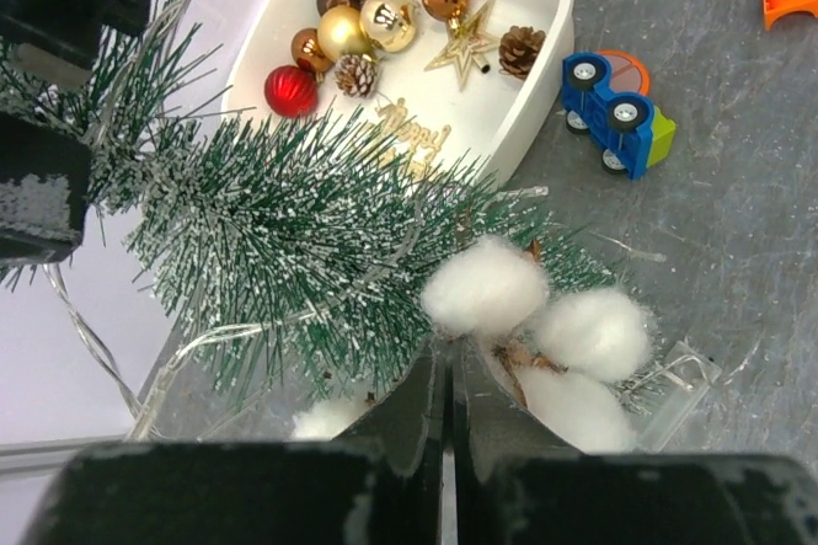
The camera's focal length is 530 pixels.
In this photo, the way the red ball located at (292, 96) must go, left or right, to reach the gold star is right.
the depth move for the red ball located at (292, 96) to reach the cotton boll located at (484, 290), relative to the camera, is closer
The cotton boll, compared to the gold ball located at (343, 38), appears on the right side in the image.
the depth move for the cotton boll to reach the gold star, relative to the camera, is farther
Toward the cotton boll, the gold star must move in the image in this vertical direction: down.
